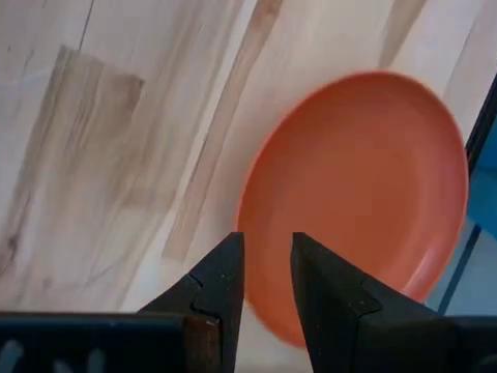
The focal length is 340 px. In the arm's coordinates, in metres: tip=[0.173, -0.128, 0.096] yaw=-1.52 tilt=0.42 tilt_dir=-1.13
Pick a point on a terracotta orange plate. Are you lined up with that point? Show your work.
Terracotta orange plate: pixel (357, 177)
Where the gripper would land: (189, 188)
Error right in the image ~ 0.134 m
Error up in the image ~ -0.002 m
Image right, in the arm's axes = (cos(yaw), sin(yaw)) = (cos(-1.52), sin(-1.52)) = (0.051, -0.999)
Image up, in the arm's axes = (-sin(yaw), cos(yaw)) = (0.999, 0.051)
Move = error right * image right + error up * image up = 0.134 * (0.051, -0.999) + (-0.002) * (0.999, 0.051) = (0.005, -0.134) m
Target = tip + move = (0.173, -0.128) + (0.005, -0.134) = (0.178, -0.262) m
Length of the move = sqrt(0.005**2 + (-0.134)**2) = 0.134 m
Lined up (within 0.02 m)? 0.134 >= 0.02, so no
